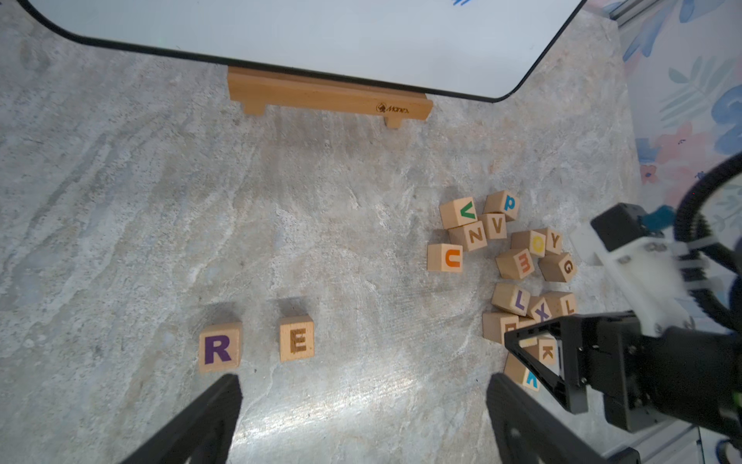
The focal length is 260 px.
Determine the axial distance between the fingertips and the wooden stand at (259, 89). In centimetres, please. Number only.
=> 18.2
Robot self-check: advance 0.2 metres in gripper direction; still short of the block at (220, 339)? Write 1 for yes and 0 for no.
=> 0
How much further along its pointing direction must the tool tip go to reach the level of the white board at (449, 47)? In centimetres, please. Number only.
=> 22.9
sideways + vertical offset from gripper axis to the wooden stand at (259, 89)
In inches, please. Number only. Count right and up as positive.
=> [-3.5, 3.7]
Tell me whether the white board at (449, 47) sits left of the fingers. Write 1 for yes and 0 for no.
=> 0
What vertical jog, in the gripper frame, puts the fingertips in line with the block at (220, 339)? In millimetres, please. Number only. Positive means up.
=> -77
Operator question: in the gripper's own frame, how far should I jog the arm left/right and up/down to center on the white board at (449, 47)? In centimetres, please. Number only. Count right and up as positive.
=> [7.9, 12.7]
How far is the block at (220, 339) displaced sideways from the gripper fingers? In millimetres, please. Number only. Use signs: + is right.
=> -118
